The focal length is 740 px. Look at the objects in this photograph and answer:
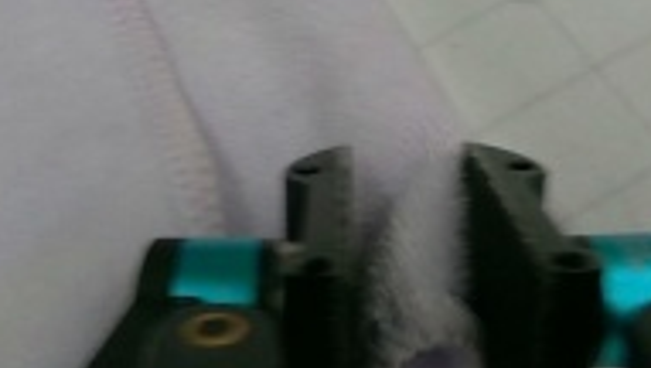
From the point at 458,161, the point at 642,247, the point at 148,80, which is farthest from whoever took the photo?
the point at 148,80

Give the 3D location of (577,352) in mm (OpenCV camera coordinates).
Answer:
(25, 17, 73)

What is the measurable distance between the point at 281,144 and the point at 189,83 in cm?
2.3

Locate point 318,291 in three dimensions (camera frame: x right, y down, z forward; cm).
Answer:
(-0.1, 1.0, 7.2)

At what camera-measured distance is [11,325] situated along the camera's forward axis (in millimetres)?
105

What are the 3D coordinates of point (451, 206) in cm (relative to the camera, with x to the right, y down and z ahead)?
(1.6, 0.3, 9.6)

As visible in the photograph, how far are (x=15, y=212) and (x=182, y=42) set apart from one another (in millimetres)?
39

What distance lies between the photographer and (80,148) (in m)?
0.12

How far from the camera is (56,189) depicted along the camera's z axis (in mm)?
117

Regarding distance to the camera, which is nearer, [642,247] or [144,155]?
[642,247]

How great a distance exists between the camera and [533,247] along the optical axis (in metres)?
0.07

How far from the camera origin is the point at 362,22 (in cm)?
11.6

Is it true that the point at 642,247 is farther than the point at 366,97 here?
No

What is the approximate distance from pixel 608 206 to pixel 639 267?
0.04 meters

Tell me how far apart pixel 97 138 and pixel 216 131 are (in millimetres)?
20

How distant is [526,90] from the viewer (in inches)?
4.72

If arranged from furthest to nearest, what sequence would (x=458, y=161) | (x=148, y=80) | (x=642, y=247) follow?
(x=148, y=80)
(x=458, y=161)
(x=642, y=247)

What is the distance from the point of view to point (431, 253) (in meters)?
0.09

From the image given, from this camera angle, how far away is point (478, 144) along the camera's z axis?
0.315 feet

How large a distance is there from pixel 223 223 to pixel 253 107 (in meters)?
0.02

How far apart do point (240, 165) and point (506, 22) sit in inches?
2.06

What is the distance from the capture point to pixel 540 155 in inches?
4.52

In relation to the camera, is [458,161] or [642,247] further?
[458,161]
